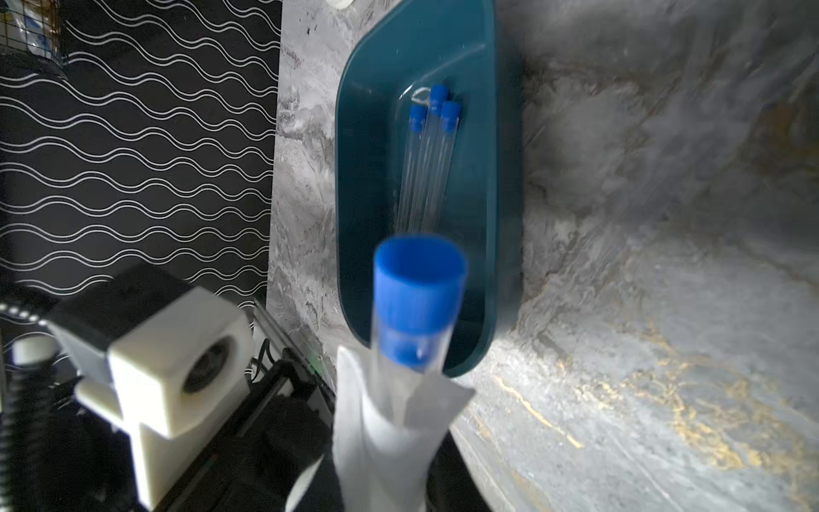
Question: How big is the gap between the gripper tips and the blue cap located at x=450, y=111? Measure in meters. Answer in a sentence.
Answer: That's about 0.217 meters.

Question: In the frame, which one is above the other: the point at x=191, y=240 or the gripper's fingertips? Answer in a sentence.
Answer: In the frame, the point at x=191, y=240 is above the gripper's fingertips.

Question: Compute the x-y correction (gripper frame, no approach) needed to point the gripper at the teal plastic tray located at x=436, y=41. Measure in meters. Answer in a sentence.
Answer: You'd go 0.029 meters right and 0.125 meters up.

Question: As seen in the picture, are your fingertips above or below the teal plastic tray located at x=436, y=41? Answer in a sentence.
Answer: In the picture, the fingertips are below the teal plastic tray located at x=436, y=41.

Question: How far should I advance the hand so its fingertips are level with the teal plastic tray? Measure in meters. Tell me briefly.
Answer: Approximately 0.207 meters.

